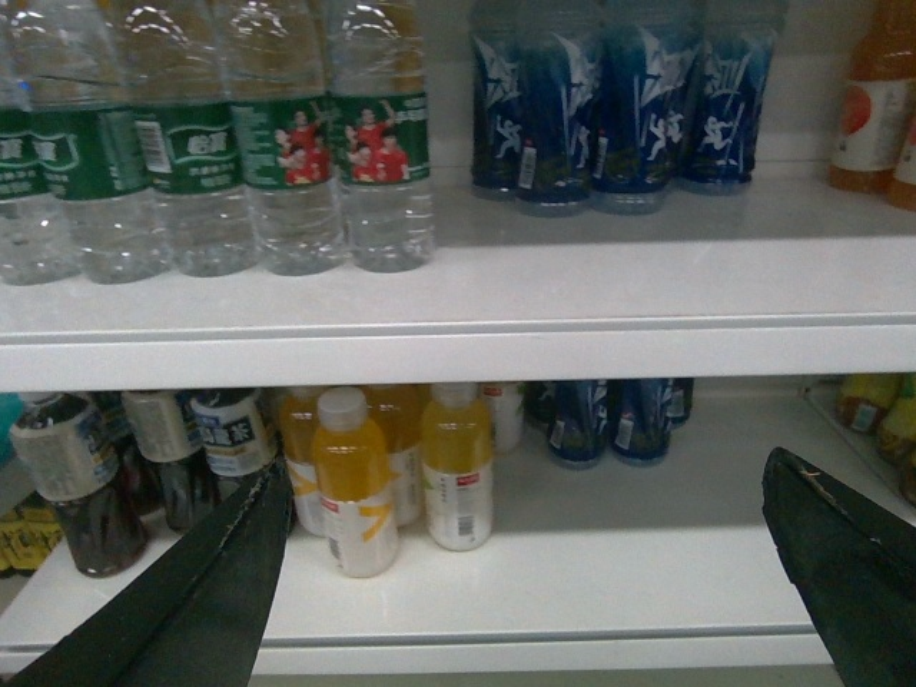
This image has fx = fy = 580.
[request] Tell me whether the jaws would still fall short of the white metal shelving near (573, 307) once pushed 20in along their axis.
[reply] no
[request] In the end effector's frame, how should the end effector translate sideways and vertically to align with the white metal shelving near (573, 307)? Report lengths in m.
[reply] Move the gripper 0.056m to the right and 0.085m down.
